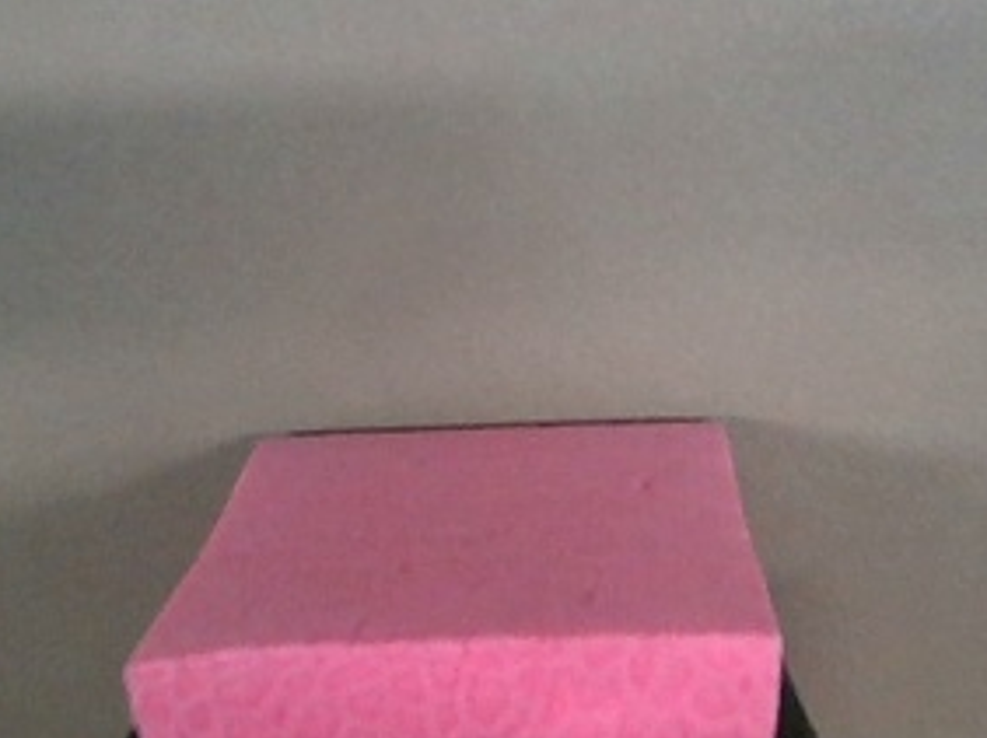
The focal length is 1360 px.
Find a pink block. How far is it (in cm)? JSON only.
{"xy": [456, 680], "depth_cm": 11.4}
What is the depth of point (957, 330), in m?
0.172
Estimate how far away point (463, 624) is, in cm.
11.6
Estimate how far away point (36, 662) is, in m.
0.182
